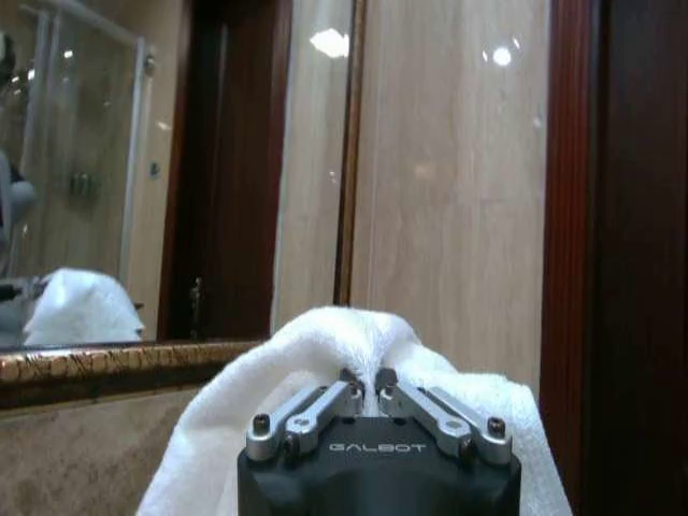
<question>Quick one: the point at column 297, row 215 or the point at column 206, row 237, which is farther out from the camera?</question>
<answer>the point at column 206, row 237</answer>
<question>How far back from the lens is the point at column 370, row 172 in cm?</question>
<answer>roughly 86.6 centimeters</answer>
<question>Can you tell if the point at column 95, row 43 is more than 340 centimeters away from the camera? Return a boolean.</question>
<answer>false</answer>
